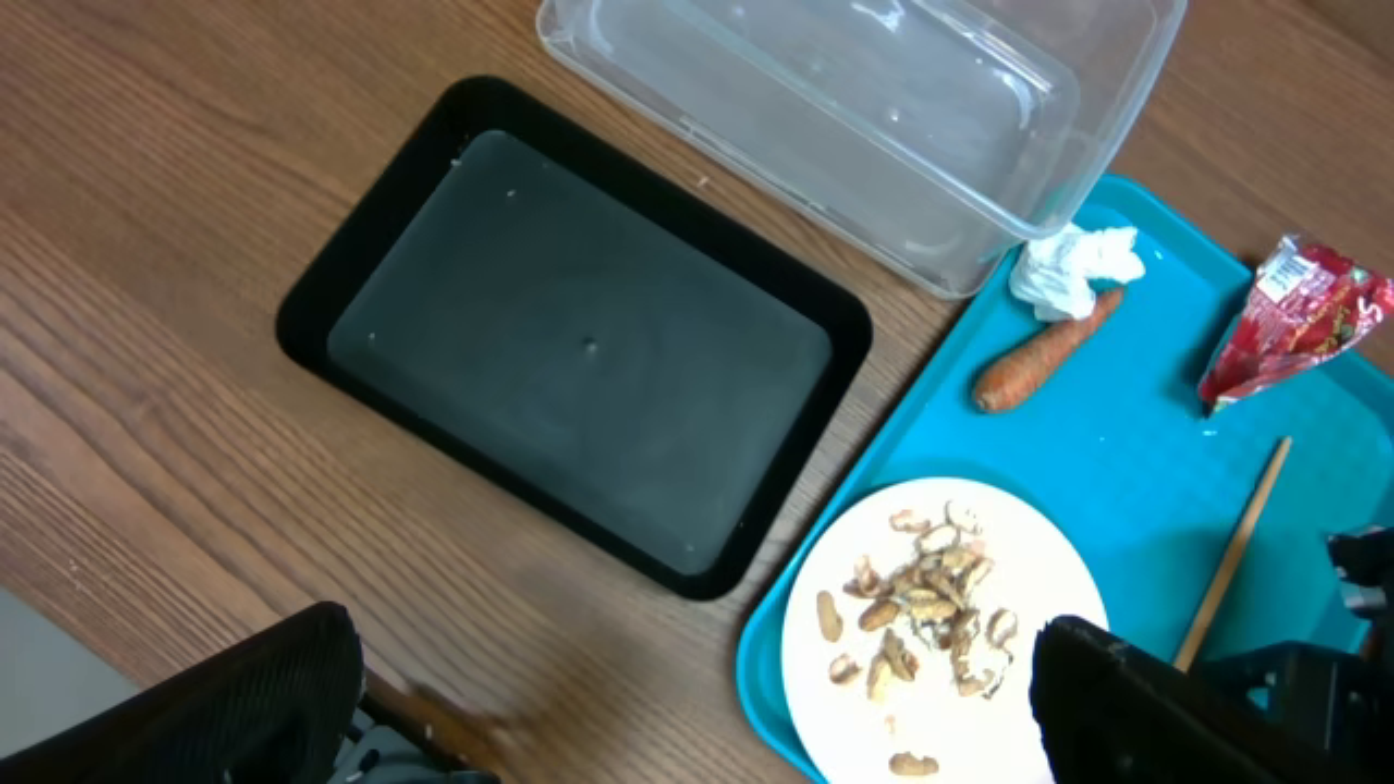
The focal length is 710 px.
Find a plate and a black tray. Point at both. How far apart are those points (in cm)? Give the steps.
Plate: pixel (970, 730), depth ≈ 38.3 cm
Black tray: pixel (534, 303), depth ≈ 40.0 cm
Offset across the image ≈ 33.6 cm
Depth offset = 40.0 - 38.3 = 1.7 cm
Distance = √(offset across the image² + depth offset²) = √(33.6² + 1.7²) = 33.6 cm
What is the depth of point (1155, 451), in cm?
43.4
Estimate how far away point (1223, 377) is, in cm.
42.8
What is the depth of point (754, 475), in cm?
39.9
